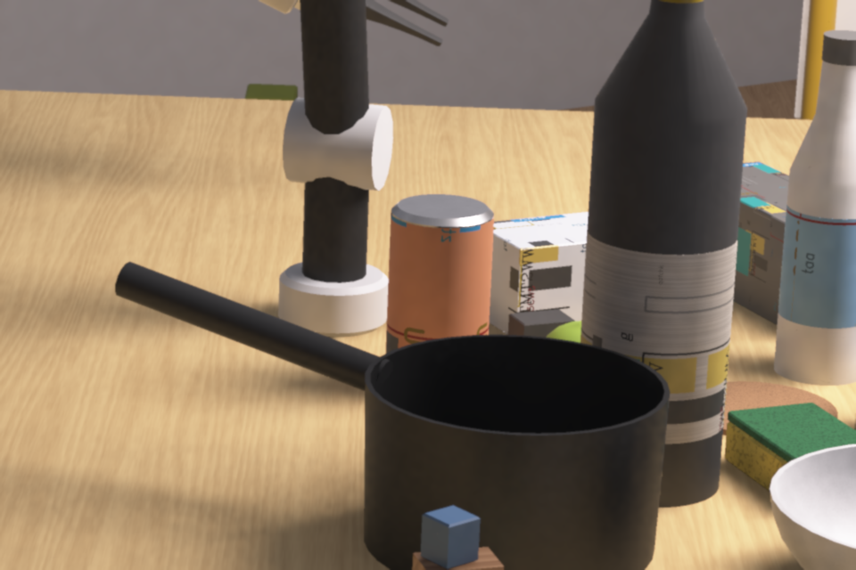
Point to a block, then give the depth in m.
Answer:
(450, 537), 1.421 m

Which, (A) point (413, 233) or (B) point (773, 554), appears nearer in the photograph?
(B) point (773, 554)

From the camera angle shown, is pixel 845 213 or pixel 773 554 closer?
pixel 773 554

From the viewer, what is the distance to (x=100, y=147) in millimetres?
2442

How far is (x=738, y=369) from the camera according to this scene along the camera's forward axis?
1.951 metres

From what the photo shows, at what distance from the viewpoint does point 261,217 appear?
7.404ft

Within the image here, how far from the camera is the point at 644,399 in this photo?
5.425 feet

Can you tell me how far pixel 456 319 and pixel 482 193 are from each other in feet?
1.683

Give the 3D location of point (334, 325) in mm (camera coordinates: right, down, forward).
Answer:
(-63, 28, 1976)

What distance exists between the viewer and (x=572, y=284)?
78.68 inches

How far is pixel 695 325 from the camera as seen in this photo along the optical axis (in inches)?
65.86

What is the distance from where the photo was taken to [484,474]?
1.544 m

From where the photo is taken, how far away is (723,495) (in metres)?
1.725

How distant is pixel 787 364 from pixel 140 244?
521 mm

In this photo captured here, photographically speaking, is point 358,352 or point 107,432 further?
point 107,432

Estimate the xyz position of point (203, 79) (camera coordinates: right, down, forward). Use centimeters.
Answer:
(-40.6, -37.2, 525.6)

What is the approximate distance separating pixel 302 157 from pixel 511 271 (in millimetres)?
164

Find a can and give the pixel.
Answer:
[439, 269]

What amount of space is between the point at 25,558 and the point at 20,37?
11.518 feet
